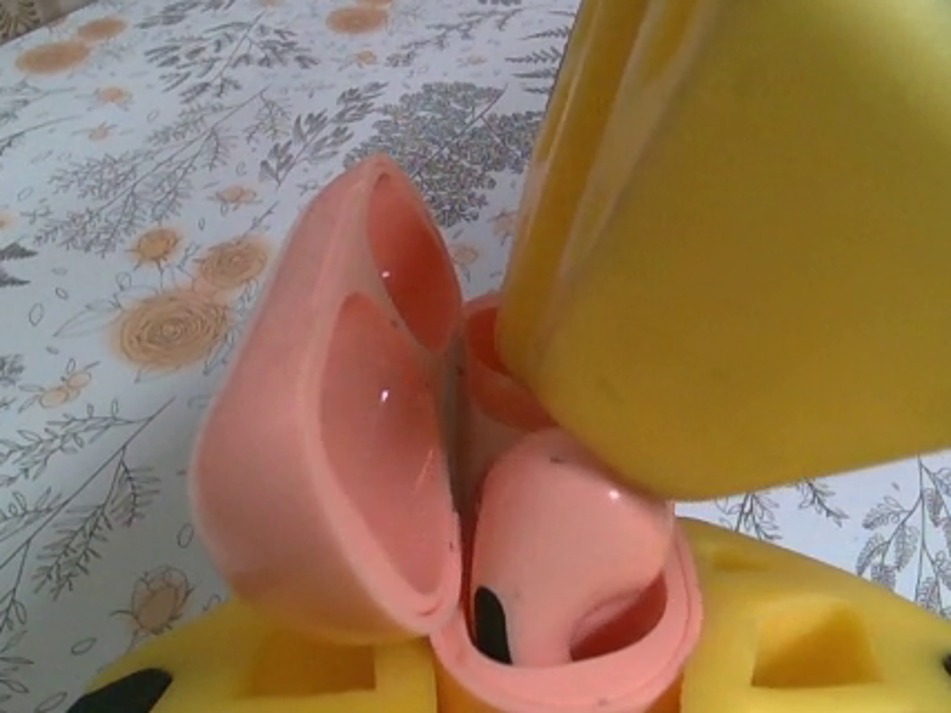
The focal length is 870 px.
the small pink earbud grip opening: 1.4 cm
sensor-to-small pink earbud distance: 6.4 cm
